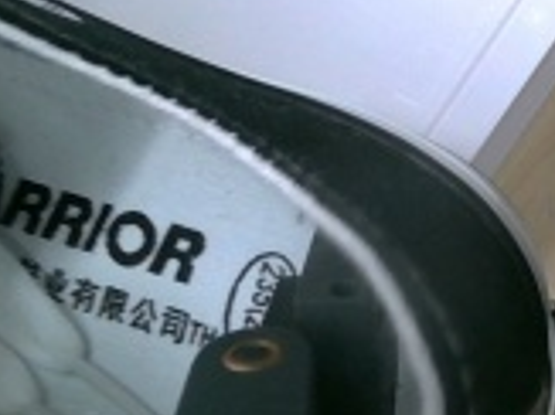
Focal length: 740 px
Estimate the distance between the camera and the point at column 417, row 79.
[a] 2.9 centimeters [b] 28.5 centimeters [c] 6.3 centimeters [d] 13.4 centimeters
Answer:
[d]
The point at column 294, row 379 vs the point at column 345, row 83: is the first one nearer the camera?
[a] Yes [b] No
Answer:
[a]
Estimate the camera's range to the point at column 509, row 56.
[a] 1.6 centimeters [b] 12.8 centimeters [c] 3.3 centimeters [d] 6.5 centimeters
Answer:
[b]
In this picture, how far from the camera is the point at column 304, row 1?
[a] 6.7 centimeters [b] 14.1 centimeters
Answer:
[b]
